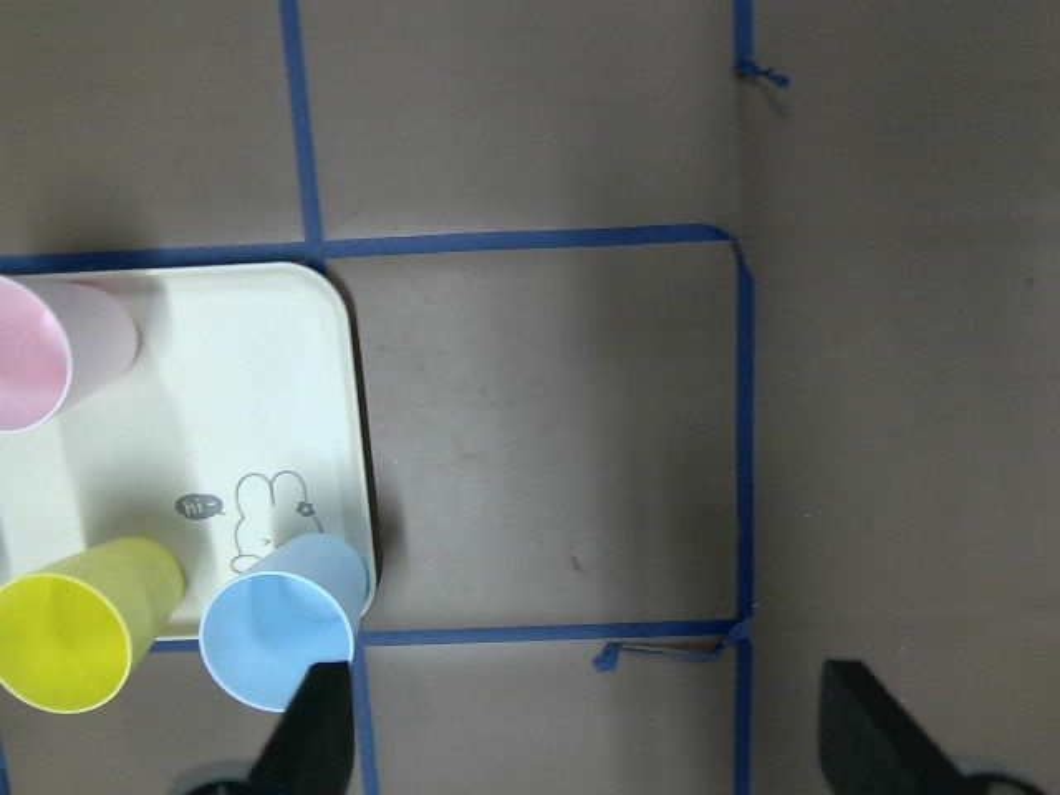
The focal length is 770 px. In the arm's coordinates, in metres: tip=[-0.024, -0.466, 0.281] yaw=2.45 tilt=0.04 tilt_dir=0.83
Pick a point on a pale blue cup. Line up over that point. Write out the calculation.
Pale blue cup: at (285, 616)
Spot straight below the gripper: (559, 424)
Error right in the image ~ -0.164 m
Error up in the image ~ -0.110 m
Image right, in the arm's axes = (cos(yaw), sin(yaw)) = (cos(2.45), sin(2.45)) = (-0.770, 0.638)
Image up, in the arm's axes = (-sin(yaw), cos(yaw)) = (-0.638, -0.770)
Move = error right * image right + error up * image up = -0.164 * (-0.770, 0.638) + (-0.110) * (-0.638, -0.770) = (0.196, -0.020) m
Goal = tip + move = (-0.024, -0.466) + (0.196, -0.020) = (0.172, -0.486) m
Distance to move = sqrt(0.196**2 + (-0.020)**2) = 0.197 m
Lined up to begin with (within 0.02 m)? 0.197 >= 0.02, so no
